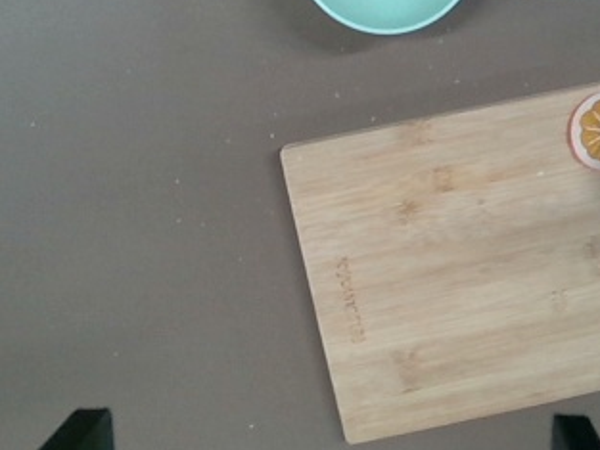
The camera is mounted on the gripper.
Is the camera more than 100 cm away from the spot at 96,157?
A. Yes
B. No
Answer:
B.
